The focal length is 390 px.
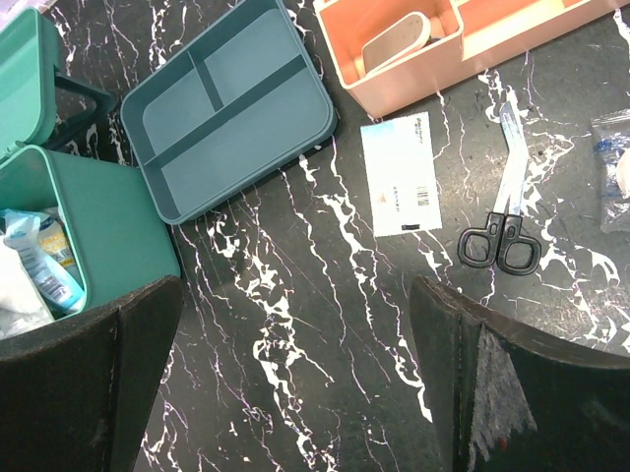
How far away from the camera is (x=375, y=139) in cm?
34.6

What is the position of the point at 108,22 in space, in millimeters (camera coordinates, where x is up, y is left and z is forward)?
(262, 249, 461)

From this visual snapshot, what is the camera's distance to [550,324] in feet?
1.002

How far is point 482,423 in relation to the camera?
88 millimetres

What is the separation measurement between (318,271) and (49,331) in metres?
0.295

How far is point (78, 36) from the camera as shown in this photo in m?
0.480

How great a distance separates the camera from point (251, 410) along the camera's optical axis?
40.9 cm

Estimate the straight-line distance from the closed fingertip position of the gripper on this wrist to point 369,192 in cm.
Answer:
22.0

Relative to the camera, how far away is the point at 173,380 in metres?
0.446

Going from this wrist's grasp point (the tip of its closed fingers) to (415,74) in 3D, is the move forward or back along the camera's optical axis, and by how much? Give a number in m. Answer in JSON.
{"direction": "forward", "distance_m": 0.130}

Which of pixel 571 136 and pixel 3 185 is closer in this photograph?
pixel 571 136

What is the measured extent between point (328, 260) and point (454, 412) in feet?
0.884

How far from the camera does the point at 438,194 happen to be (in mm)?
332

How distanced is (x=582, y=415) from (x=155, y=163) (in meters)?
0.438

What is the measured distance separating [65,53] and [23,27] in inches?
3.44

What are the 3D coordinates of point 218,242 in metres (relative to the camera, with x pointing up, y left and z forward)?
(-0.003, 0.105, 0.416)

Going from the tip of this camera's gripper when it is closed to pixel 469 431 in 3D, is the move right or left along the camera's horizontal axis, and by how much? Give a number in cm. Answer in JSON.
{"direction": "right", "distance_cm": 4.6}

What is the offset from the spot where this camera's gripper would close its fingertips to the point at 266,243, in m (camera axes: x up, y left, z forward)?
(0.013, 0.042, 0.246)

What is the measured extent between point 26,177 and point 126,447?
1.252 ft

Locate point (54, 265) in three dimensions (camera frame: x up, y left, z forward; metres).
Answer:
(-0.027, 0.282, 0.415)

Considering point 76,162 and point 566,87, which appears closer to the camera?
point 566,87

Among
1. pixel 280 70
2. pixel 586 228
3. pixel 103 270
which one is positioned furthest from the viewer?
pixel 280 70

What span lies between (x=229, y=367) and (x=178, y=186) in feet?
0.676

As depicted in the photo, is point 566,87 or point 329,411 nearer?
point 566,87

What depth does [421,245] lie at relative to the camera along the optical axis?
33.9 cm

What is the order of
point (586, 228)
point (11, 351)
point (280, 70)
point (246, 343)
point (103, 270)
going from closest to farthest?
1. point (11, 351)
2. point (586, 228)
3. point (103, 270)
4. point (280, 70)
5. point (246, 343)

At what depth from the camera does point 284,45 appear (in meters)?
0.377
